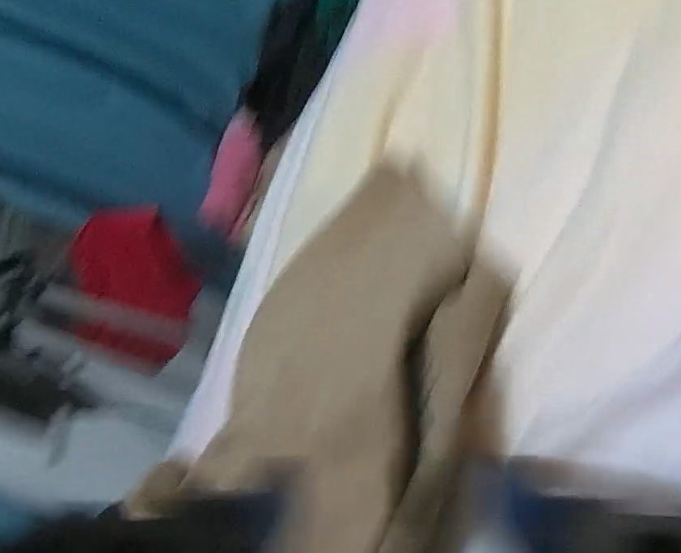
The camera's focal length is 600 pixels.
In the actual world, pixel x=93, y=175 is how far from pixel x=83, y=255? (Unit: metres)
0.28 m
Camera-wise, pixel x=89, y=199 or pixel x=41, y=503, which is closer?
pixel x=89, y=199
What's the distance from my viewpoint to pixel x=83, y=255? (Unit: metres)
1.01 m
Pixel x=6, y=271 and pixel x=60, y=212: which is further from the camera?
pixel x=60, y=212
